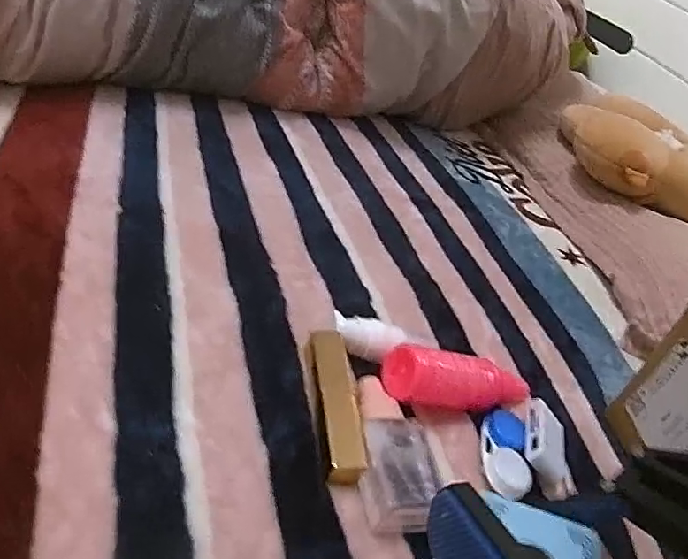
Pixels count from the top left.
Between the plush toy @ (636,156) and the spot at (107,312), the one lying at greater depth is the plush toy @ (636,156).
Of the spot at (219,96) and the spot at (227,406), the one nearer the lens is the spot at (227,406).
Comparing the spot at (536,155) with the spot at (13,403), the object at greater depth is the spot at (536,155).
